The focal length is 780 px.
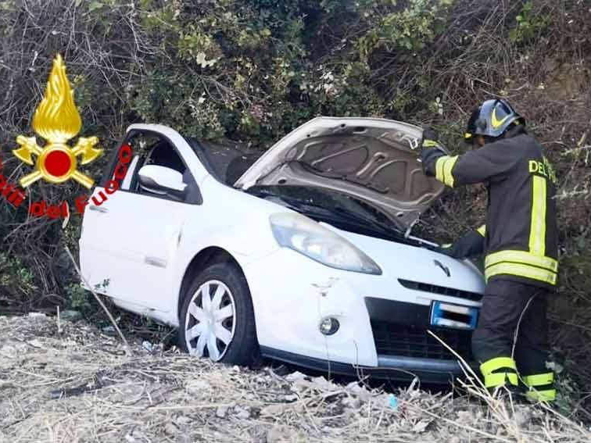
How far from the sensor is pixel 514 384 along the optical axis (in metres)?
4.27

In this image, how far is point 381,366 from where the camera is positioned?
398 cm

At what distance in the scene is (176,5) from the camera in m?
6.17

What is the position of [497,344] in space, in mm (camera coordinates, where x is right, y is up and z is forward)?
(1129, -686, 4321)

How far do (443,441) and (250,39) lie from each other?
3.89 m

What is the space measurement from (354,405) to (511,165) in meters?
1.77

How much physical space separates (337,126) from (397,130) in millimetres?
465

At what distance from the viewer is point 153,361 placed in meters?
4.20

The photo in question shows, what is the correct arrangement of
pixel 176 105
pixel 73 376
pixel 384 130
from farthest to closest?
pixel 176 105 > pixel 384 130 > pixel 73 376

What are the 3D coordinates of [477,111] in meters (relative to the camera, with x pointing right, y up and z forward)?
(1.15, 0.70, 4.90)

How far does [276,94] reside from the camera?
6.48 metres

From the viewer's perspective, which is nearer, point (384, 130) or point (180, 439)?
point (180, 439)

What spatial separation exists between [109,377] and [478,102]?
4.27 meters

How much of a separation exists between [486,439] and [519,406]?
0.45 m

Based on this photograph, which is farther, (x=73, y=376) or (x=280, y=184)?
(x=280, y=184)

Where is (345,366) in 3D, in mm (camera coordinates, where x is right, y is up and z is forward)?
(257, -738, 3956)

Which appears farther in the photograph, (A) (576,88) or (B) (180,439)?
(A) (576,88)

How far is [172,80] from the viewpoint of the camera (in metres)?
6.38

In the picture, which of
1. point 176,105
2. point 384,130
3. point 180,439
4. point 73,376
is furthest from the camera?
point 176,105

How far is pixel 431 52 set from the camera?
711 centimetres

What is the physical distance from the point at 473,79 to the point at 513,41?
46cm

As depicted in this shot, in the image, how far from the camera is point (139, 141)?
577 centimetres

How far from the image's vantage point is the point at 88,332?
17.2ft
